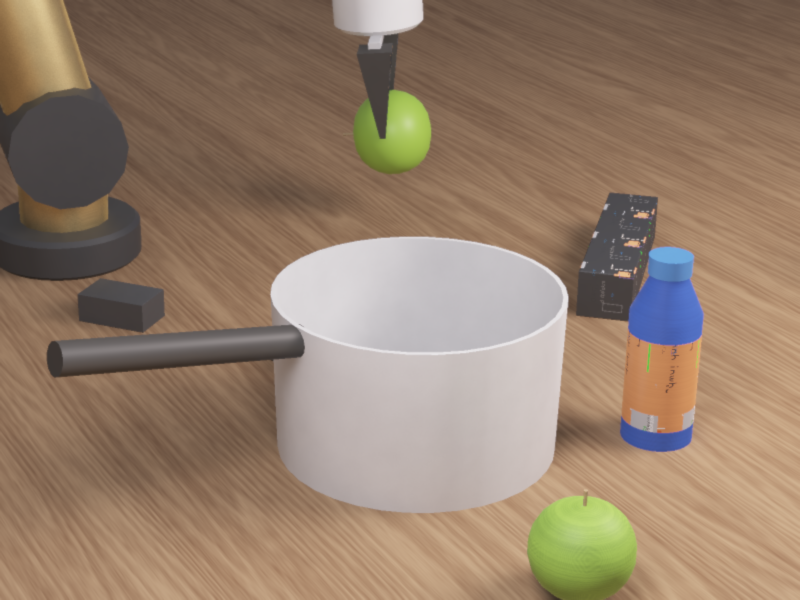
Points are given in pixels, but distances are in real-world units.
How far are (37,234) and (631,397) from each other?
55.6cm

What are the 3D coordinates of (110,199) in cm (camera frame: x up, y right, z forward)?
(9.1, -26.2, 151.2)

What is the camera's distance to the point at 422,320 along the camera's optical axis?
1.24 m

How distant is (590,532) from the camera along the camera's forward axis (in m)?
0.96

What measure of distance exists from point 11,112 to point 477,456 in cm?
55.7

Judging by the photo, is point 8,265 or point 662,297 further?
point 8,265

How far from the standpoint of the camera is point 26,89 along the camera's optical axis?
1.38 meters

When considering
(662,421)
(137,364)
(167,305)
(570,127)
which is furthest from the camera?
(570,127)

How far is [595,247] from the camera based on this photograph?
1.41 m

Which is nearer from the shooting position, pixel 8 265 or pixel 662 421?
pixel 662 421

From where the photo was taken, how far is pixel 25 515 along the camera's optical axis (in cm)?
107.5

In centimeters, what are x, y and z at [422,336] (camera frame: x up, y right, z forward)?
(-2.7, 1.7, 124.5)

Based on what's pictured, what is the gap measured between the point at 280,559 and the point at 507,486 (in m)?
0.16

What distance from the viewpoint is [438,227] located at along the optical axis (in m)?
1.56

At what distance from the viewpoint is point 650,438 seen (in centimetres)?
116.3

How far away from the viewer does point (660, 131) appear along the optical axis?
72.29 inches

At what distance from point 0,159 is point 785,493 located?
0.94 meters
